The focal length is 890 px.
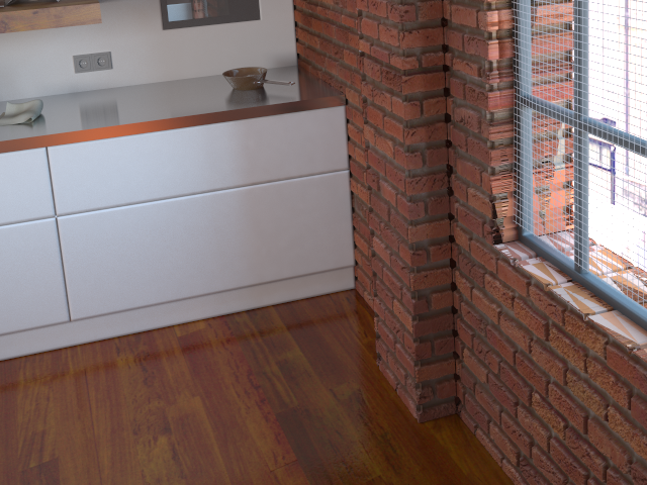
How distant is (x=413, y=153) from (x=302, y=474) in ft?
3.32

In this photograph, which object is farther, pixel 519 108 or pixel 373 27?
pixel 373 27

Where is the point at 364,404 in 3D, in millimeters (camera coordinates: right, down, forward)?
(139, 532, 3124)

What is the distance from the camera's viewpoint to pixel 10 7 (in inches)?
129

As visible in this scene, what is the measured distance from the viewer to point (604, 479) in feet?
7.22

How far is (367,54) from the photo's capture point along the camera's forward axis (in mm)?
2864

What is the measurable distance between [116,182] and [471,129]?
1.54 meters

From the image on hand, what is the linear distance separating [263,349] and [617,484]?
1.65 m

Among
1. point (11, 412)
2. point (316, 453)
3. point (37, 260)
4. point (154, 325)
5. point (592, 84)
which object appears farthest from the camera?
point (592, 84)

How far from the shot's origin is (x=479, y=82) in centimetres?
242

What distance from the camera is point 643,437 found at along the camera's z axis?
2001 mm

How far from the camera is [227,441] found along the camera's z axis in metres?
2.99

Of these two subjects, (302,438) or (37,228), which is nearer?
(302,438)

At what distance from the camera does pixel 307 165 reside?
3.65 meters

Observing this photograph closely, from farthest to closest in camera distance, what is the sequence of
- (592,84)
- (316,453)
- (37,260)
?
(592,84), (37,260), (316,453)

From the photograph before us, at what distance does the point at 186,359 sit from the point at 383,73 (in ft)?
4.62

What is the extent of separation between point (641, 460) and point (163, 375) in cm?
186

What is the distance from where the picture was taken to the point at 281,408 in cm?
314

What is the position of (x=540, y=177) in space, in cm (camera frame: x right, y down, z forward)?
(61, -18, 249)

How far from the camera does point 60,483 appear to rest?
286cm

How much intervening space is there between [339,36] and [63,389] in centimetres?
168

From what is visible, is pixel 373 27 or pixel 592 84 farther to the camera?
pixel 592 84

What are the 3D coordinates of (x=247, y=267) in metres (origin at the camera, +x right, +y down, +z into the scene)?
(-0.31, 0.10, 3.73)
